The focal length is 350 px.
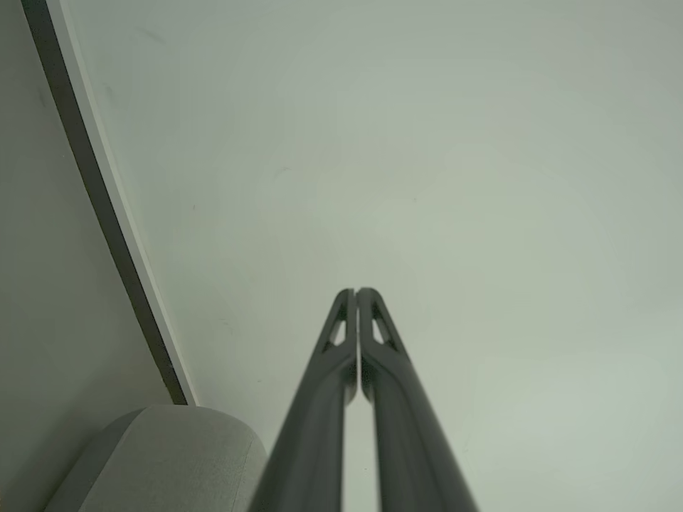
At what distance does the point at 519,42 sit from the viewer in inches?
20.58

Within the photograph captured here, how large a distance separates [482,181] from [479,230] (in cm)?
9.5

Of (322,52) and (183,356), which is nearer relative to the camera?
(322,52)

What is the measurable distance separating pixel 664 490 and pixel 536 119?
137.3 cm

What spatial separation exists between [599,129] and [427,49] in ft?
1.060

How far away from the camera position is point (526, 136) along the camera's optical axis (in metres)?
0.585

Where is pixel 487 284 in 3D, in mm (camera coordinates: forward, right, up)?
(723, 308, -59)

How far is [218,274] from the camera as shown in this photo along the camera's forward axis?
28.78 inches

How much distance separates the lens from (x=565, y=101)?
1.830 ft

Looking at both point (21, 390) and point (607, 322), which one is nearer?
point (21, 390)

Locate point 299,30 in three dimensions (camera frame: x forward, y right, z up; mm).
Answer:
(526, -63, 335)

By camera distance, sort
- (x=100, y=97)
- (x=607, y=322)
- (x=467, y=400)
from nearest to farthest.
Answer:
1. (x=100, y=97)
2. (x=607, y=322)
3. (x=467, y=400)

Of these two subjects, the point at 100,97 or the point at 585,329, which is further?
the point at 585,329

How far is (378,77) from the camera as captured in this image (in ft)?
1.809

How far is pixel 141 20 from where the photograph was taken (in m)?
0.526

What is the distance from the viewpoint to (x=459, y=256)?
27.33 inches

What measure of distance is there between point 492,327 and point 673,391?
575mm

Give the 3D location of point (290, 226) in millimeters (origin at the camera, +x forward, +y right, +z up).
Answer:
(674, -97, 57)

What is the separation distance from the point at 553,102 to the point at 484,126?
11.4cm

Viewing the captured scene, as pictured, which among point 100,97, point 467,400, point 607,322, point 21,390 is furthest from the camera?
point 467,400

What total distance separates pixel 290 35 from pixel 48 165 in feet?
1.454

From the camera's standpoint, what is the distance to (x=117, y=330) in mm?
727

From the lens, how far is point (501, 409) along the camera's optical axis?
0.896 meters
